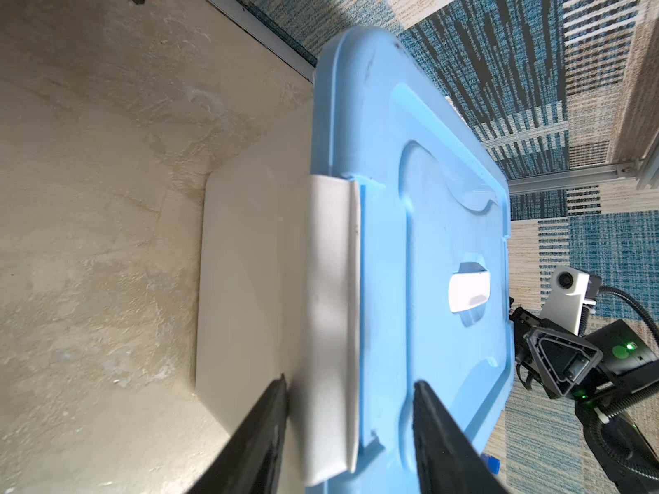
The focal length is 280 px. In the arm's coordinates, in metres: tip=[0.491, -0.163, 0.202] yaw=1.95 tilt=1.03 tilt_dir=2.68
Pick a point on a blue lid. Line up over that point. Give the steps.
Blue lid: at (392, 139)
Spot straight below the gripper: (348, 398)
Error right in the picture ≈ 0.021 m
Error up in the picture ≈ 0.094 m
Picture right, in the arm's axes = (cos(yaw), sin(yaw)) = (cos(1.95), sin(1.95)) = (-0.370, 0.929)
Picture up, in the arm's axes = (-sin(yaw), cos(yaw)) = (-0.929, -0.370)
Move = error right * picture right + error up * picture up = 0.021 * (-0.370, 0.929) + 0.094 * (-0.929, -0.370) = (-0.095, -0.015) m
Goal = tip + move = (0.491, -0.163) + (-0.095, -0.015) = (0.396, -0.178) m
Distance to move = sqrt((-0.095)^2 + (-0.015)^2) = 0.096 m
Lined up to begin with (within 0.02 m)? 0.096 >= 0.02, so no
